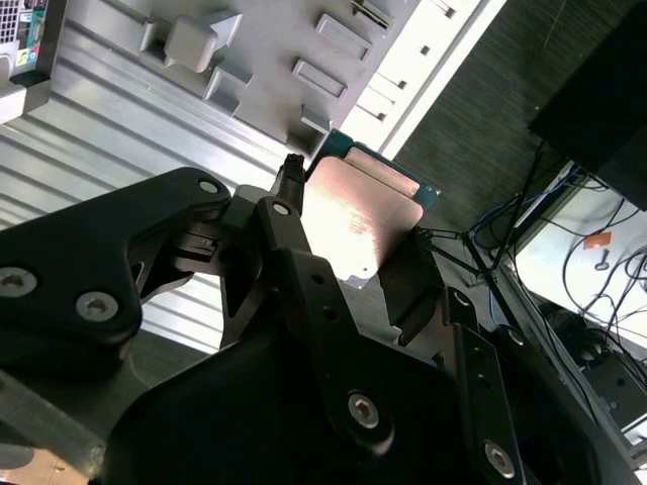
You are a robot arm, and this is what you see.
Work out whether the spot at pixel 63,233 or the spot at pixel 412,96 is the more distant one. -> Probably the spot at pixel 412,96.
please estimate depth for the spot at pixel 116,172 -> The spot at pixel 116,172 sits about 48.1 centimeters away.
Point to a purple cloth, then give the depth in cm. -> I don't see a purple cloth.
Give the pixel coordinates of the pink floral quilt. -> I can't tell, because I don't see any pink floral quilt.
